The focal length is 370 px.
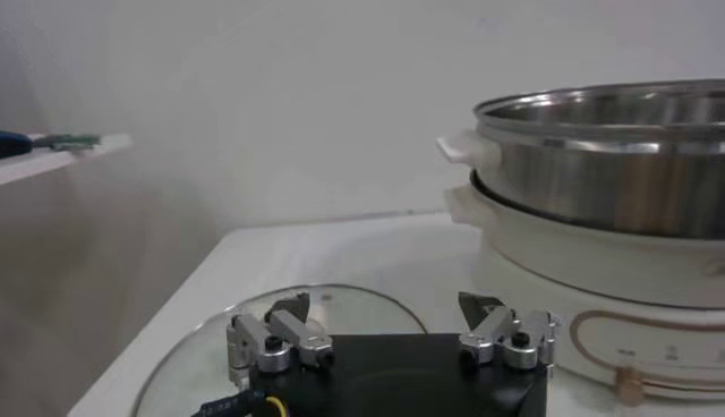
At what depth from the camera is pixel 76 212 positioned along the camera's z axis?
736 mm

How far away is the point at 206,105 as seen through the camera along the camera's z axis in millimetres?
652

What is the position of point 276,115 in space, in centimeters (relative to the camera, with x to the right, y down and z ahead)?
(-15.7, -17.0, 65.4)

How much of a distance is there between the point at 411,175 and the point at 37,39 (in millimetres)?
675

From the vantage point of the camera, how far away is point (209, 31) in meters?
0.607

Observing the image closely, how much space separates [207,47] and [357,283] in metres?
0.462

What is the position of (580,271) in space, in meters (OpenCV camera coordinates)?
(0.162, 0.045, 0.280)

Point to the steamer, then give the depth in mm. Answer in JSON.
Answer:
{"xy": [612, 147], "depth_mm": 235}

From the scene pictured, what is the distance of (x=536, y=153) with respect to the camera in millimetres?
275

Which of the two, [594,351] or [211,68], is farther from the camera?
[211,68]

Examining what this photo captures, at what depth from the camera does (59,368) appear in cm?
89.1

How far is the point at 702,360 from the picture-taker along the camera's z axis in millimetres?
258

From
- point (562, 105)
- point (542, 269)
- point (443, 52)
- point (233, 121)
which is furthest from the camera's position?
point (233, 121)

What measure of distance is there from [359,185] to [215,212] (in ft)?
0.945

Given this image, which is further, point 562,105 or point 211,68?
point 211,68

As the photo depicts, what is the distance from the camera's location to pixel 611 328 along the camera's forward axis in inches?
10.87

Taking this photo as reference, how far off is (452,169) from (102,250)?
72.9 centimetres

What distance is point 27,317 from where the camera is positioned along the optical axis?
2.742 feet
